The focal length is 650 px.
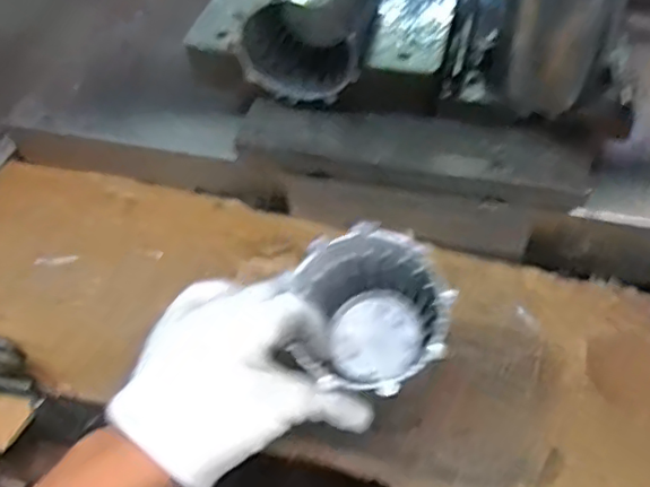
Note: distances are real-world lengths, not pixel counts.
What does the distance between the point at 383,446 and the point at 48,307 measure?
30.3 centimetres

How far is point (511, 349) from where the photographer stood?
0.50 metres

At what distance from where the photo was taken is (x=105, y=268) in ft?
1.95

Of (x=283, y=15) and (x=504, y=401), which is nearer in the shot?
(x=504, y=401)

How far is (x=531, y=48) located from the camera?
468mm

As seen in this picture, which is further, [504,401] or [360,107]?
[360,107]

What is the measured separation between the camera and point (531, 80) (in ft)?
1.60

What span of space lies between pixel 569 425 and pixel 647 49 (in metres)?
0.42

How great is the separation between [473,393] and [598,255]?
172mm

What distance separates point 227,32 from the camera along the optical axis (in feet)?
1.82

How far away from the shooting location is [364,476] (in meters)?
0.46

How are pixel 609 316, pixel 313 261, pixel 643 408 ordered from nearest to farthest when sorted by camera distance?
1. pixel 313 261
2. pixel 643 408
3. pixel 609 316

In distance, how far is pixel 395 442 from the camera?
466mm

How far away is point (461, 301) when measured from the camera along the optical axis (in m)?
0.53

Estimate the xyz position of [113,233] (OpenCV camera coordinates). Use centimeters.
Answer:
(-19.0, -1.1, 61.1)

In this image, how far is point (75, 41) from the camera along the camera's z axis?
83.5 centimetres

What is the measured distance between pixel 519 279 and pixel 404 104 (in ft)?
0.58

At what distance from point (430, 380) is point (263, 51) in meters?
0.30

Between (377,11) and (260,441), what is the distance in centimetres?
37.2

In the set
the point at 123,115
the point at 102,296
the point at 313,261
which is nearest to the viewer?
the point at 313,261

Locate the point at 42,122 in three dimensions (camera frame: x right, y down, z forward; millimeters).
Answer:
(-267, -116, 638)

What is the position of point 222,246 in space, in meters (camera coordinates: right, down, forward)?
(-0.091, 0.002, 0.595)

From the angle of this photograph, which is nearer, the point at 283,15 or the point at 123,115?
the point at 283,15
